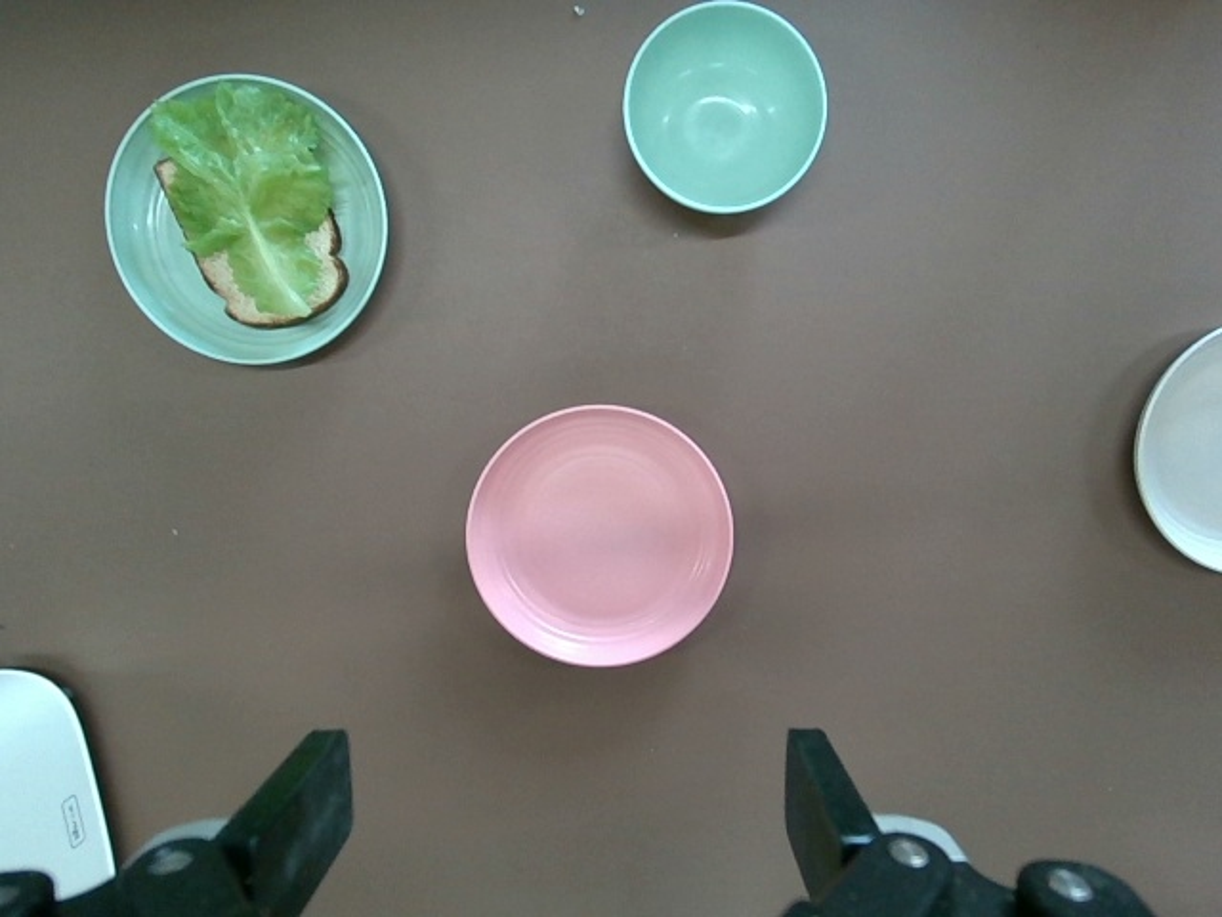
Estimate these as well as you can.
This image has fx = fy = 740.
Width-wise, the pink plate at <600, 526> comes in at 0.197 m.
